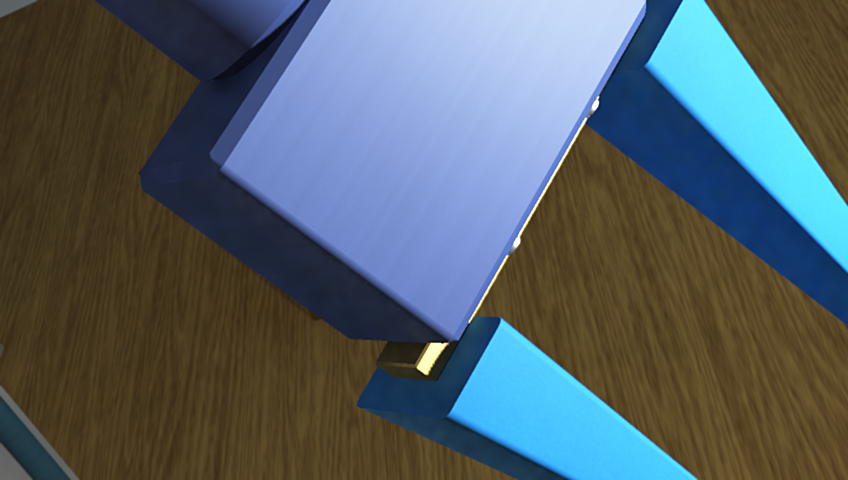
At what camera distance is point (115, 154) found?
361.7cm

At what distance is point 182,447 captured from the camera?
8.660 feet

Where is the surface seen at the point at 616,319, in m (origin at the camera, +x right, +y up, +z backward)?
(0.306, -0.126, -2.411)

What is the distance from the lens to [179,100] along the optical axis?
145.34 inches

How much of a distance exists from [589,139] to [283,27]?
2.568 m

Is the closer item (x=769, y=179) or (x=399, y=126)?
(x=399, y=126)

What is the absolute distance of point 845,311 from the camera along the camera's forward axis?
367 millimetres

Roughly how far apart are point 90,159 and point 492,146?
346.4 cm

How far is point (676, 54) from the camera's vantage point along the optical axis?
317mm

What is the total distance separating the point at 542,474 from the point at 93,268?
3027mm

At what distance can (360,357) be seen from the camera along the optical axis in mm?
2618

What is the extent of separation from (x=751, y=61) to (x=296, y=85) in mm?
2610

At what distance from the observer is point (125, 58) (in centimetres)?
402.4

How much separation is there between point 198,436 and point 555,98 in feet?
7.908

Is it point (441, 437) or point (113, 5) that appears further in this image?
point (441, 437)

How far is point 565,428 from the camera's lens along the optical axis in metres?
0.304

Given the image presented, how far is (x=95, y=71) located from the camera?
4.044 meters

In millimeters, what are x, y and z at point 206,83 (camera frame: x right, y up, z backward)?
(-44, 32, -305)

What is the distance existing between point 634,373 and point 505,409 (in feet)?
6.675

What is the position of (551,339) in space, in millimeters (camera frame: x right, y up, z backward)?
(205, -160, -2441)

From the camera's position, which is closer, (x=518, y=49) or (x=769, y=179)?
(x=518, y=49)
